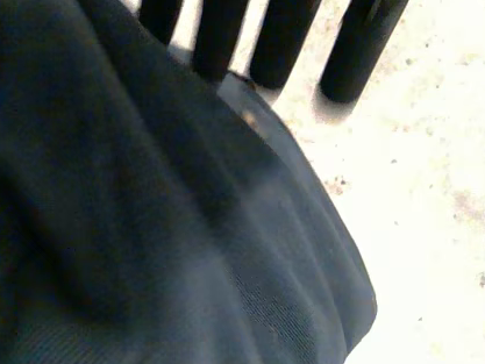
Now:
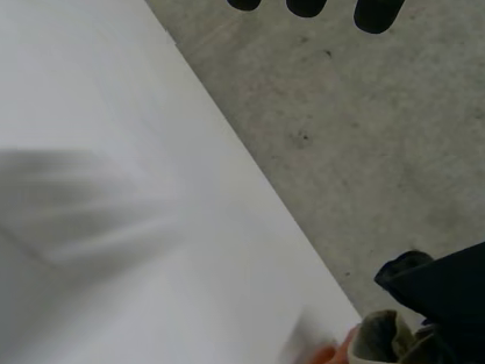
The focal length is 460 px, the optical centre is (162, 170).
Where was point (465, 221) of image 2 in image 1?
out of view
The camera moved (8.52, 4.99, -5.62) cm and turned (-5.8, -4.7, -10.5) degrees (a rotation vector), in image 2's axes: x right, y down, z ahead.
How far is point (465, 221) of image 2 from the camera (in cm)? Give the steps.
Same point in image 1: out of view, so can't triangulate
Depth by eye ≈ 56.0 cm
